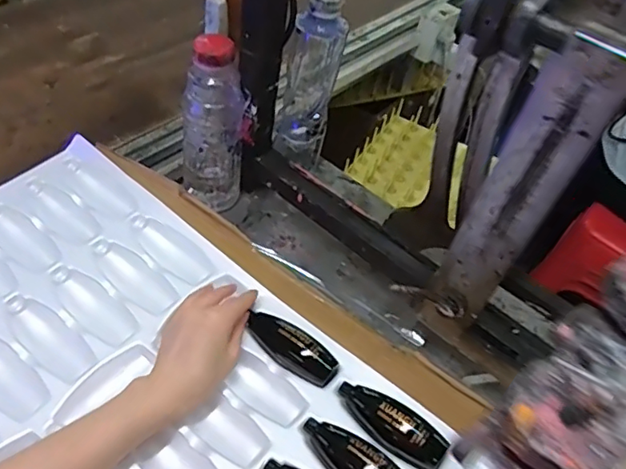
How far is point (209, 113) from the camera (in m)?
0.581
